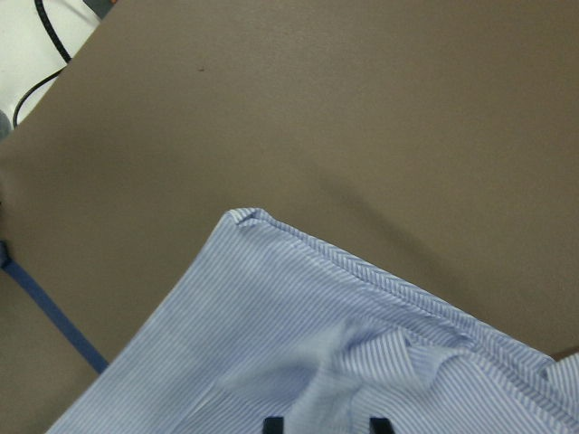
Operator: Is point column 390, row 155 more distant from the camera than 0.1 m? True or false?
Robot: true
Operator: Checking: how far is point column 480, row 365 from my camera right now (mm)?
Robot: I'd say 226 mm.
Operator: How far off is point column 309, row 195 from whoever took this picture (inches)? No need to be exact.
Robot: The camera is 10 in from point column 309, row 195.
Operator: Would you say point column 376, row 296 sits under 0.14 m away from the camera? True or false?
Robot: false
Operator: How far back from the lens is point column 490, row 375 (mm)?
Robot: The camera is 224 mm from point column 490, row 375.
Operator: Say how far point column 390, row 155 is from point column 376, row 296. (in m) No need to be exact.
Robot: It's about 0.08 m.
